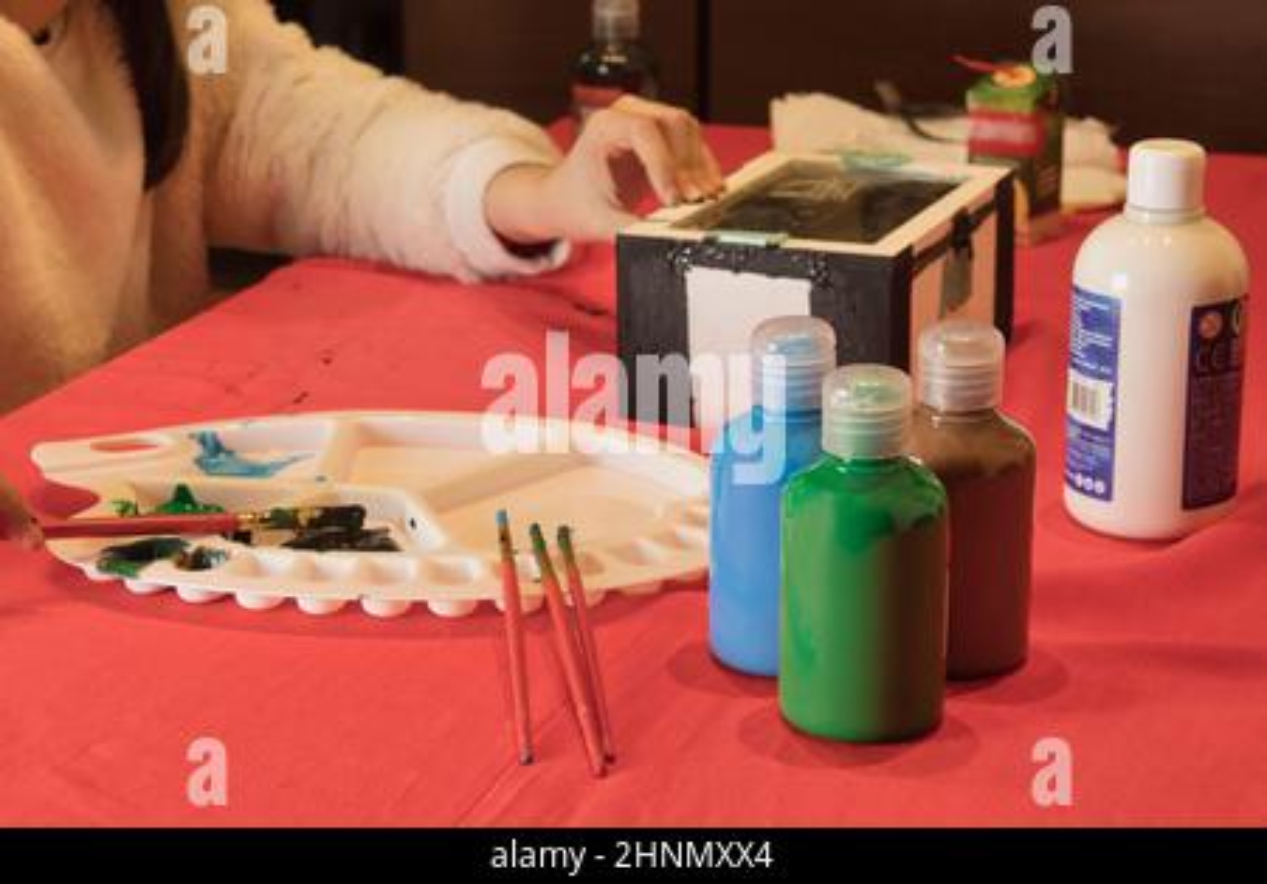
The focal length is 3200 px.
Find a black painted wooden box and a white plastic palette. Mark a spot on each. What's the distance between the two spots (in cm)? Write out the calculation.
Black painted wooden box: at (812, 266), depth: about 156.5 cm
White plastic palette: at (406, 499), depth: about 148.0 cm
Gap in the image plane: about 22.3 cm
Depth gap = 156.5 - 148.0 = 8.5 cm
Distance = sqrt(gap in the image plane^2 + depth gap^2) = sqrt(22.3^2 + 8.5^2) = 23.9 cm
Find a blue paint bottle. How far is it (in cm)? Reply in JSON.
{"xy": [761, 488], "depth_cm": 130.1}
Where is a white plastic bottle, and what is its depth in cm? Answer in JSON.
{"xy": [1155, 358], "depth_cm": 142.4}
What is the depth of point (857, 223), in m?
1.630
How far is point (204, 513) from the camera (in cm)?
146.0
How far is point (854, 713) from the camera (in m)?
1.272
